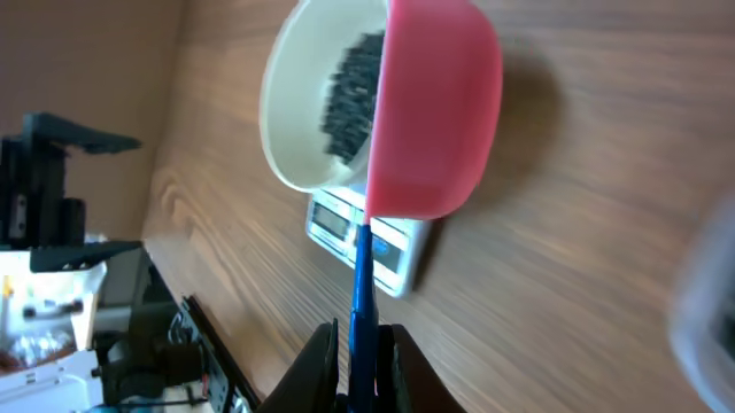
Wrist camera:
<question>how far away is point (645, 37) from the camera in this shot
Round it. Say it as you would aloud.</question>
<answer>twenty-three centimetres</answer>
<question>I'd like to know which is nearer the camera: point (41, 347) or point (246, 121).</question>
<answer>point (246, 121)</answer>
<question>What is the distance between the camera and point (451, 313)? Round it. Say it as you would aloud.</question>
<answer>thirty-one centimetres</answer>
